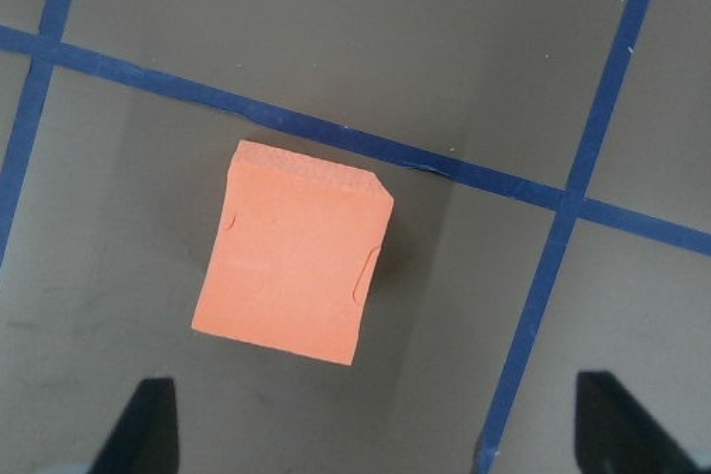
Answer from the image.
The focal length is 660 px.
I want to know the distance between the gripper fingertips and the orange block near <302, 219>. (Unit: inches)

2.9 inches

